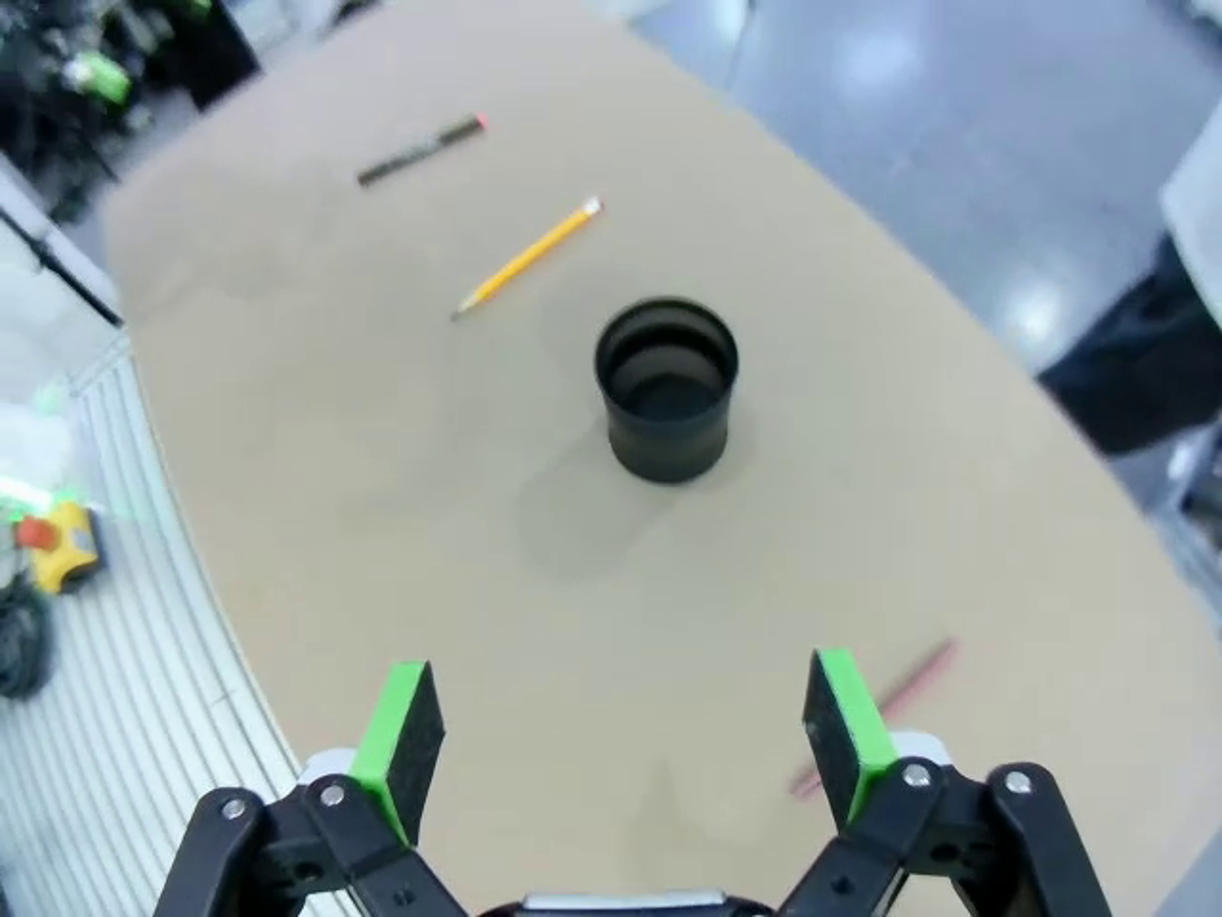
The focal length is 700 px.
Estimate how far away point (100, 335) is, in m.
1.62
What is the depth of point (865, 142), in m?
1.74
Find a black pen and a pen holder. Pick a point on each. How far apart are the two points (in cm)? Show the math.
Black pen: at (472, 125), depth: about 59.0 cm
Pen holder: at (663, 354), depth: about 44.7 cm
Difference across the image: about 30.1 cm
Depth difference = 59.0 - 44.7 = 14.3 cm
Total distance = sqrt(difference across the image^2 + depth difference^2) = sqrt(30.1^2 + 14.3^2) = 33.3 cm
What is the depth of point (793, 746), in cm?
40.1
